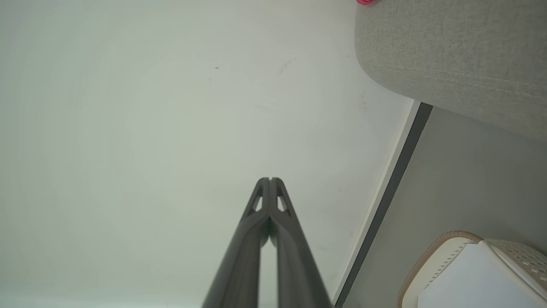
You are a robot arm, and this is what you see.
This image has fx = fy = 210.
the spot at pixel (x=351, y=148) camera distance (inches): 24
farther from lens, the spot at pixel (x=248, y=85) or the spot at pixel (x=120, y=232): spot at pixel (x=120, y=232)
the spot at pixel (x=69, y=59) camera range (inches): 19
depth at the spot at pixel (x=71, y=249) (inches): 29
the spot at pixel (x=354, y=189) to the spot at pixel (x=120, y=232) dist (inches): 33
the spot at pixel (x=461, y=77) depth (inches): 7
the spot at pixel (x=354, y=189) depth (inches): 27
